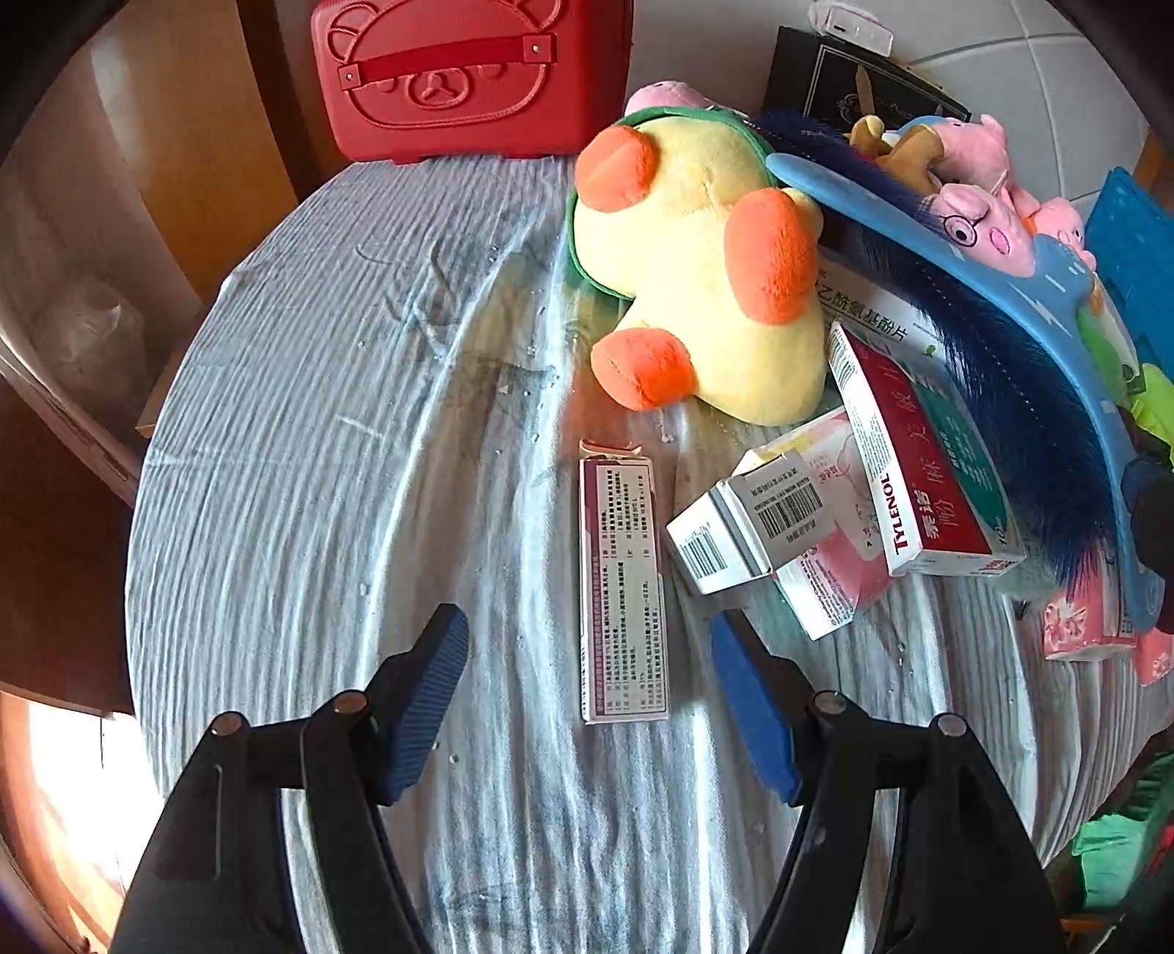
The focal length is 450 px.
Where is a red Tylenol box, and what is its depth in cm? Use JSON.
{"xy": [917, 470], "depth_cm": 11.8}
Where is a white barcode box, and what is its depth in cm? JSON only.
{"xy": [748, 521], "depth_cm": 11.7}
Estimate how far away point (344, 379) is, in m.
0.22
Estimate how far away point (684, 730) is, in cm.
14.7
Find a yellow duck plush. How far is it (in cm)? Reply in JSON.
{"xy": [704, 264], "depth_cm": 15.4}
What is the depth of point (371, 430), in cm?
20.1
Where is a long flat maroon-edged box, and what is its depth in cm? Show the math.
Position in the image: (623, 580)
Opposite edges: (579, 583), (663, 580)
Size in pixels = √((663 − 579)² + (583 − 580)²) = 84 px
Actual size ≈ 2.9 cm
Distance = focal length × actual size ÷ size in pixels = 450 × 2.9 ÷ 84 = 15.5 cm
